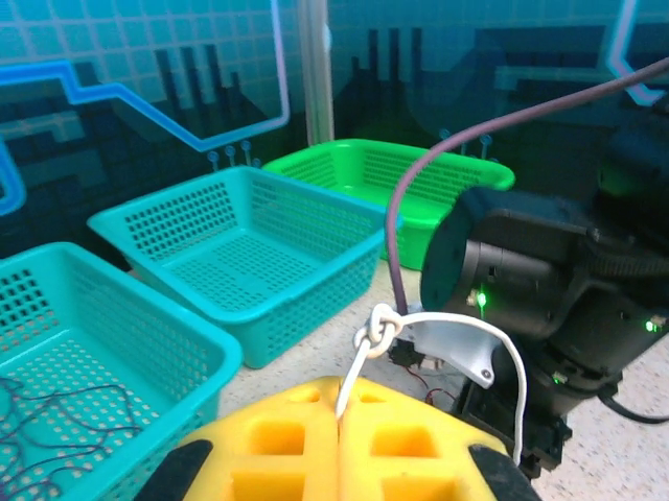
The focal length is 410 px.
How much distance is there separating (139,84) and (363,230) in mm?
375

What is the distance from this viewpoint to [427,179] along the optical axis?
0.739 m

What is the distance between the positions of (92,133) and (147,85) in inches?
4.15

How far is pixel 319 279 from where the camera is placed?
386mm

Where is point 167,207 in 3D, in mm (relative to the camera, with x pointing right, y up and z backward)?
(-251, 64, -610)

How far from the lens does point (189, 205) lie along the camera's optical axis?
633 mm

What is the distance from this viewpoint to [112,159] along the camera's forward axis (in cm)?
56.1

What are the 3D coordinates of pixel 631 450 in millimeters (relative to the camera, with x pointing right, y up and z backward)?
(242, -163, -328)

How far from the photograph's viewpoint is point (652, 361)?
0.407 metres

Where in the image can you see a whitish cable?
(358, 370)

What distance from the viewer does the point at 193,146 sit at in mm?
657

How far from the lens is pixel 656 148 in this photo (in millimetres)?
183

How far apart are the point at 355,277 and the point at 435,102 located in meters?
0.399

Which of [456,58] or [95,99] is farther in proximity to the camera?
[456,58]

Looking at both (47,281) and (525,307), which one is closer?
(525,307)

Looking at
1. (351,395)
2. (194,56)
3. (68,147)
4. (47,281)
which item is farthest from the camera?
(194,56)

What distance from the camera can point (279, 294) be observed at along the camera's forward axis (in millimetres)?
366

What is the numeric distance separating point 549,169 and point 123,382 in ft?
2.149
